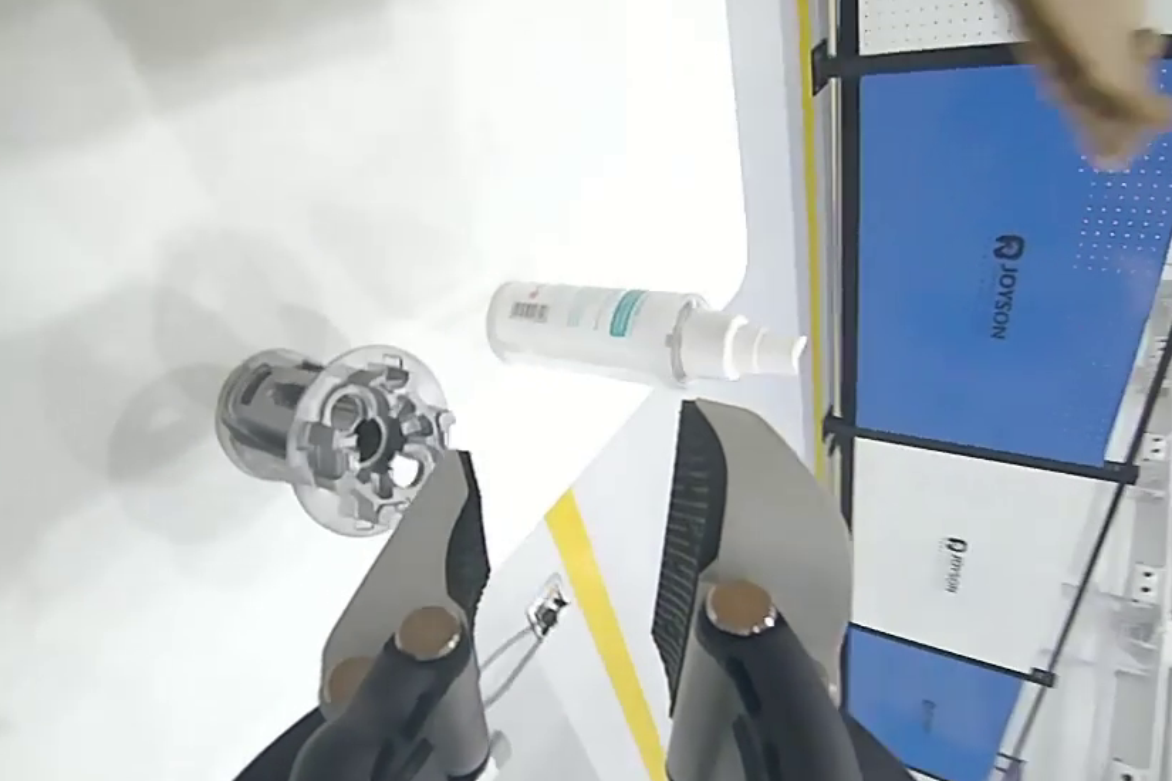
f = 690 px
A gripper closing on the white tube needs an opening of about 4 centimeters.
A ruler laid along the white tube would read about 14 centimeters.
